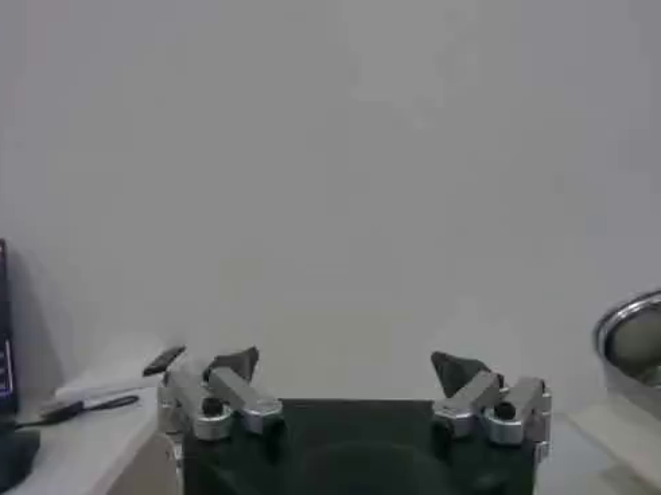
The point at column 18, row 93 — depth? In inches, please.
24.7 in

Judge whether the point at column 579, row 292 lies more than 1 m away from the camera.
nope

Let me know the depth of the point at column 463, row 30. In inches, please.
22.5 in

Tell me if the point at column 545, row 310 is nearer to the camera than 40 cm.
nope

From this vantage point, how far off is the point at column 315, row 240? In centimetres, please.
62.7 cm

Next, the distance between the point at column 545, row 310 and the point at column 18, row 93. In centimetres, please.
80.9 cm

